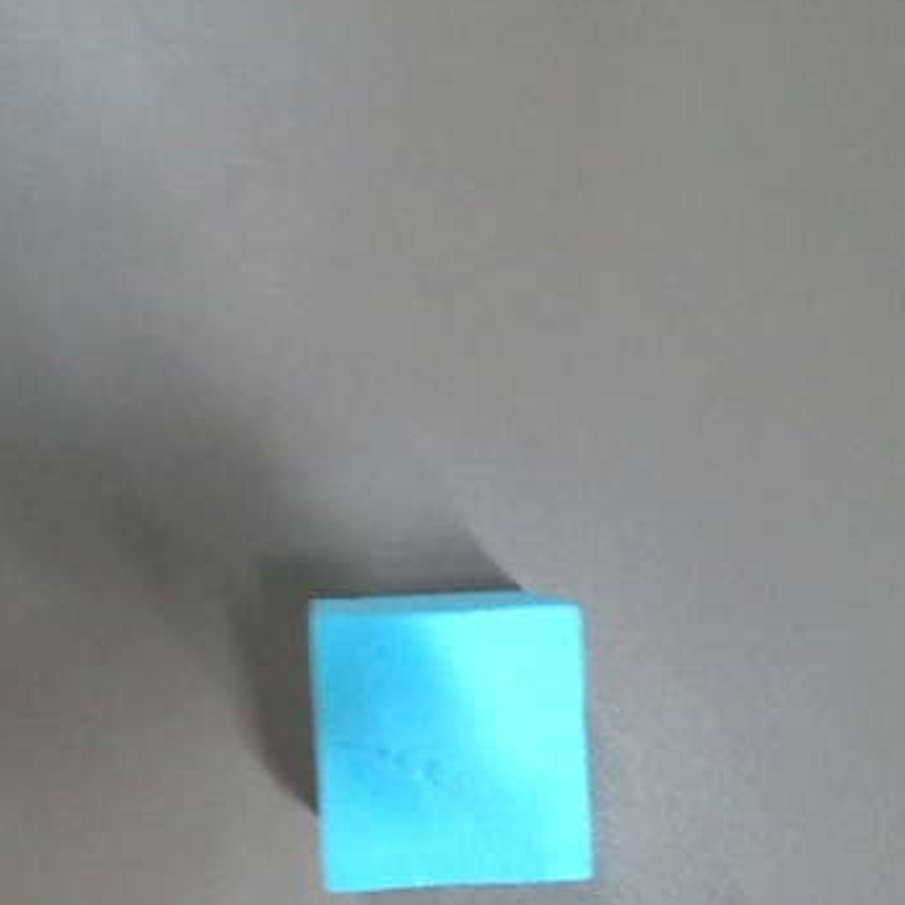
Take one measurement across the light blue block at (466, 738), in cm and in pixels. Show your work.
True span ≈ 5.6 cm
Endpoints: (317, 746), (584, 733)
Span in pixels = sqrt((584 - 317)^2 + (746 - 733)^2) = 267 px
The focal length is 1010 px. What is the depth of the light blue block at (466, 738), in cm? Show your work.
Depth = focal length * true span / span in pixels = 1010 * 5.6 / 267 = 21.2 cm
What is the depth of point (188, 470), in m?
0.267
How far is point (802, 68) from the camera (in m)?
0.270
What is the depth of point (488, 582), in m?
0.270
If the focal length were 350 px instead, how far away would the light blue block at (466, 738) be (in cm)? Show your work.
Depth = focal length * true span / span in pixels = 350 * 5.6 / 267 = 7.3 cm
